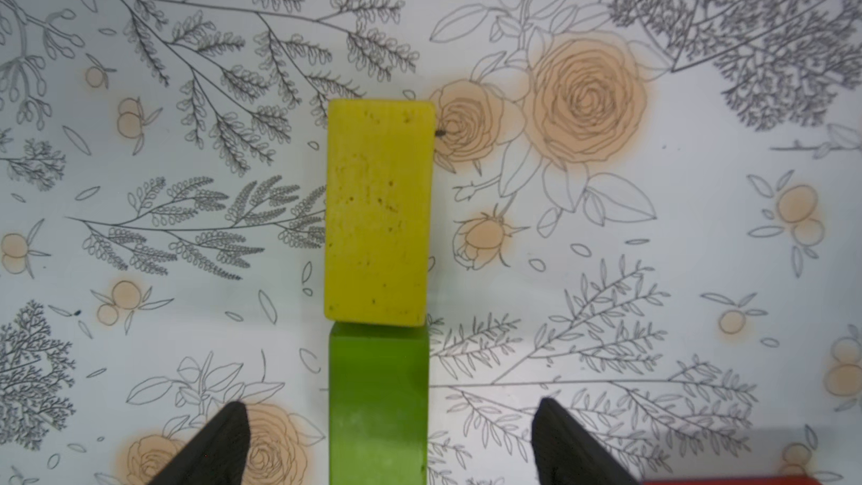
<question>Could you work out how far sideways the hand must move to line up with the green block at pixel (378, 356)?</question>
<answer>left 0.2 cm</answer>
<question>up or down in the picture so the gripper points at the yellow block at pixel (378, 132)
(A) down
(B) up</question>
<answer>B</answer>
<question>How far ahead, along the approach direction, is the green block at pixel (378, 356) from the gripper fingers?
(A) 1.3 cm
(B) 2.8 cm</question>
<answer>A</answer>
